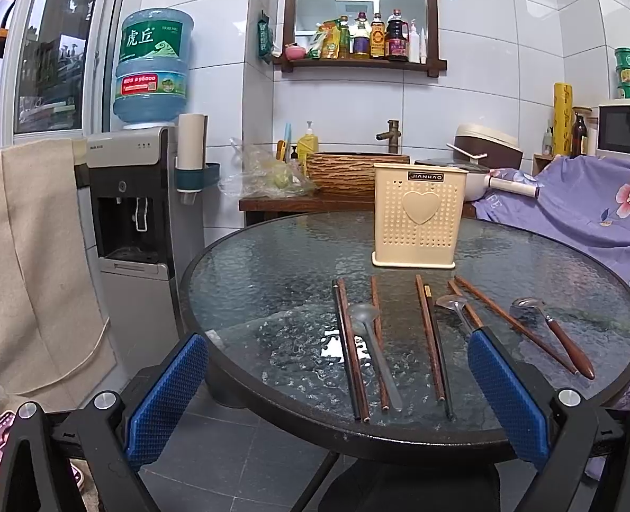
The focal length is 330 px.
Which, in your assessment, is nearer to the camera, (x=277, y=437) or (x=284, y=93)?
(x=277, y=437)

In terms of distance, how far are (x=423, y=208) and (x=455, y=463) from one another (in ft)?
1.177

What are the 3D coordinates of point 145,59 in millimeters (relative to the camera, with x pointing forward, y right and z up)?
(757, -533, 583)

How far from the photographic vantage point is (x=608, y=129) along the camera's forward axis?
0.799 m

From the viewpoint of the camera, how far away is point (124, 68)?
0.764 m

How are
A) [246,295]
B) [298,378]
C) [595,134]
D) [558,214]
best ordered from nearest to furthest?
[298,378]
[246,295]
[558,214]
[595,134]

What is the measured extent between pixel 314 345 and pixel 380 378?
0.079 m

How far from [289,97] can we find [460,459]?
1.479 meters

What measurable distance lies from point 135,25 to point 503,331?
3.886 ft

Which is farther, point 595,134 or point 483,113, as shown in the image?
point 483,113

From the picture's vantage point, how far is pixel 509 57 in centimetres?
114.1

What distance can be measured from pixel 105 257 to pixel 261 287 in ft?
2.721

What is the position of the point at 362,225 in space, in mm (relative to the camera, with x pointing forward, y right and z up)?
(749, 110, 71)

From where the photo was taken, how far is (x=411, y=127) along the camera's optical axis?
4.389ft

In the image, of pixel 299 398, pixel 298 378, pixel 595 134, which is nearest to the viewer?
pixel 299 398

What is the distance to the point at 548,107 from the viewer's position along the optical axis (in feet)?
3.899

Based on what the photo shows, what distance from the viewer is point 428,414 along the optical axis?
213mm

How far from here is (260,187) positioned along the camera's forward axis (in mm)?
1087

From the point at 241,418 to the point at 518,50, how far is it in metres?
2.003

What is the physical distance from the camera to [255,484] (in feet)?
2.522

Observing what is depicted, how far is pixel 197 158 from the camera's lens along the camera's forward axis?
0.885m

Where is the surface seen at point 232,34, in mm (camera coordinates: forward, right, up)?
(923, -306, 769)

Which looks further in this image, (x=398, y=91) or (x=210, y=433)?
(x=398, y=91)
